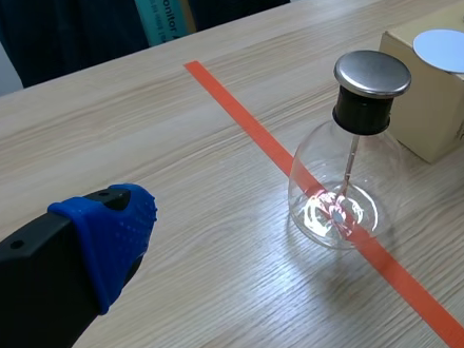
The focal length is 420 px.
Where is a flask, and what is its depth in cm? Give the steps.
Position in the image: (343, 184)
Edge pixels: (299, 144), (399, 153)
Size in pixels = sqrt((399 - 299)**2 + (153 - 144)**2) = 100 px
True size ~ 7.6 cm
Distance from the camera = focal length * true size / size in pixels = 420 * 7.6 / 100 = 31.9 cm
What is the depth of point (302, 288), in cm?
33.0
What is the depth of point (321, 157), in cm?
30.6
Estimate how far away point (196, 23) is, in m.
0.63
